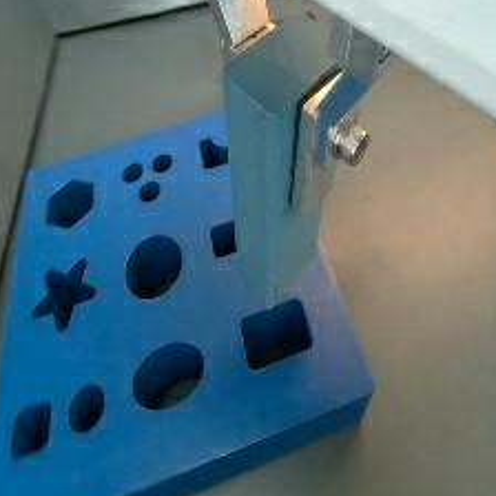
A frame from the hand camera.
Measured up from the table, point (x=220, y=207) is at 0.049 m.
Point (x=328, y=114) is 0.186 m above the table.
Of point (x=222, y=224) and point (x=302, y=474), point (x=302, y=474) is lower.
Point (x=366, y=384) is 0.049 m above the table.
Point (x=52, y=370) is 0.050 m above the table.
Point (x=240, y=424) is 0.049 m above the table.
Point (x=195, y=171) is 0.049 m above the table.
